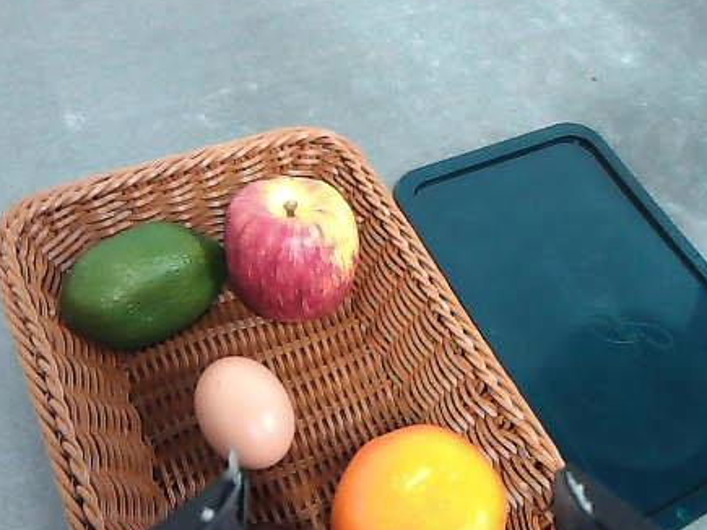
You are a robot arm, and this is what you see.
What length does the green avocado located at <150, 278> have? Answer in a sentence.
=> It measures roughly 8.3 centimeters.
